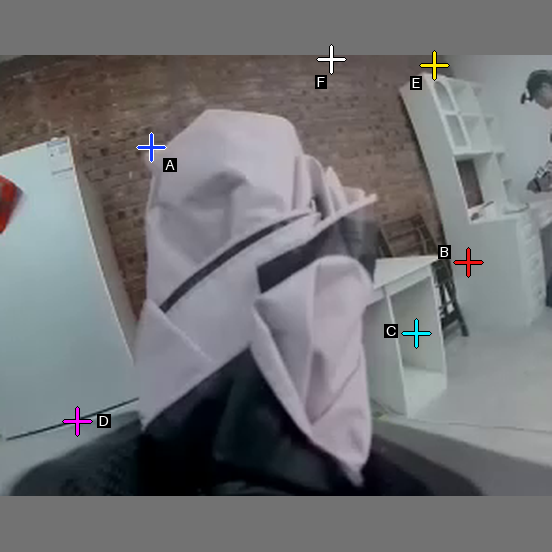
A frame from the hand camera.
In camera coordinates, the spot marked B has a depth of 1.9 meters.
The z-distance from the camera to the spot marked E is 2.3 meters.
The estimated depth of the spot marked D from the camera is 0.7 meters.
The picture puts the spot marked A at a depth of 1.3 meters.
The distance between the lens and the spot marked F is 1.8 meters.
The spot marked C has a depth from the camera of 1.5 meters.
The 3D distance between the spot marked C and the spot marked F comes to 1.9 meters.
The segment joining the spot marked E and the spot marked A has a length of 2.8 meters.
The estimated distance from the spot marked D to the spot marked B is 2.4 meters.
